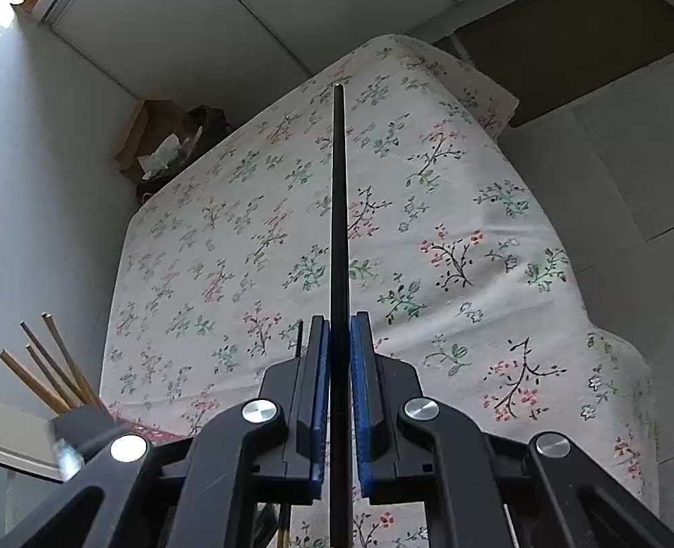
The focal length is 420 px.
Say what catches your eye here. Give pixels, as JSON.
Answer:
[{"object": "wooden chopsticks", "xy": [51, 366]}]

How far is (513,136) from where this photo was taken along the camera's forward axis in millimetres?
691

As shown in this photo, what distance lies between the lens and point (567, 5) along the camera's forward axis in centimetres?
71.0

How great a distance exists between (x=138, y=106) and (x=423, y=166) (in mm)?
772

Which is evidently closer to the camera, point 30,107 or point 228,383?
point 228,383

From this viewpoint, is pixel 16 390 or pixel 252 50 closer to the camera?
pixel 16 390

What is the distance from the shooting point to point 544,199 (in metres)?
0.609

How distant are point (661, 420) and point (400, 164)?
452 millimetres

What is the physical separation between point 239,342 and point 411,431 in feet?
1.183

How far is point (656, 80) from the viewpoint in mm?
531

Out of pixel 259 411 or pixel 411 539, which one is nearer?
pixel 259 411

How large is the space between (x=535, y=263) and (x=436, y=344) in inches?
3.61

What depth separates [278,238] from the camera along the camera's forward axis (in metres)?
0.448

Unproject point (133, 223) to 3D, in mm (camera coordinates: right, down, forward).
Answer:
(-383, -87, 722)

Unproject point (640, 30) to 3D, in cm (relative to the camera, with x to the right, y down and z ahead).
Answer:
(62.1, -47.0, 57.4)

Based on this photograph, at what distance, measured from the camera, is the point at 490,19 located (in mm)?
842

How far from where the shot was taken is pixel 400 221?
35.9cm

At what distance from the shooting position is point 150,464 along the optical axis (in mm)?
68
